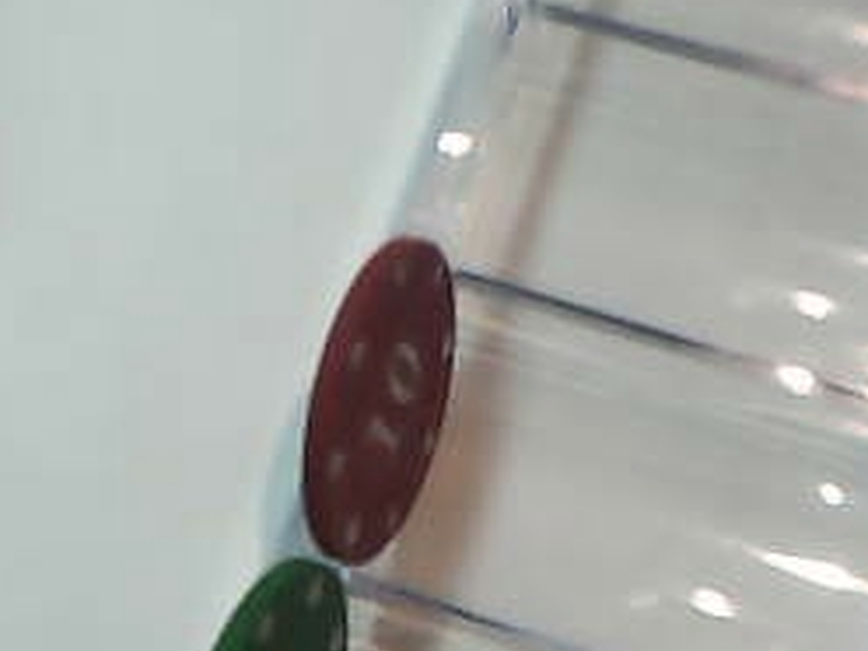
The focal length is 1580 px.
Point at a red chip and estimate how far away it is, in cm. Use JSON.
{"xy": [383, 369], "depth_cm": 17.4}
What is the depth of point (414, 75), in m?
0.221
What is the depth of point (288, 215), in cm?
21.4
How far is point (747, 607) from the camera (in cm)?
19.1
